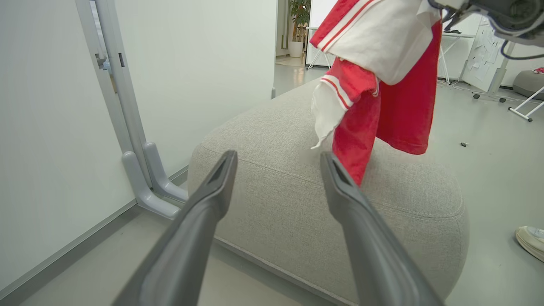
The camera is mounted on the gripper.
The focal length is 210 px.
The spot at x=430, y=270 is how far from the camera, in centimeters? Format: JSON

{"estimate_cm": 27.7}

Measure how much further back the spot at x=259, y=86 is relative to the spot at x=270, y=205. [centimeters] Format: JSON

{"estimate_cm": 80.9}

Which one's further back, the spot at x=63, y=16 or the spot at x=208, y=122? Format: JSON

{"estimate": "spot at x=208, y=122"}

